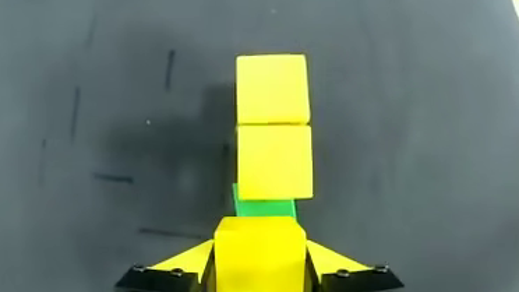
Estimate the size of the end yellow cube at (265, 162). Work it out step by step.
Actual size ≈ 3.0 cm
Opposite edges: (237, 162), (311, 162)
Apparent size = 311 - 237 = 74 px
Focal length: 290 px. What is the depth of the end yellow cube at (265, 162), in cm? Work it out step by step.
Distance = focal length × actual size / apparent size = 290 × 3.0 / 74 = 11.8 cm
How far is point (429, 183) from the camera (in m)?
0.206
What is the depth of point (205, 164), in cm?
20.7
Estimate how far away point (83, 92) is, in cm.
21.5
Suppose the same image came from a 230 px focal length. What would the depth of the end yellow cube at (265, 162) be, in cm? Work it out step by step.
Distance = focal length × actual size / apparent size = 230 × 3.0 / 74 = 9.3 cm
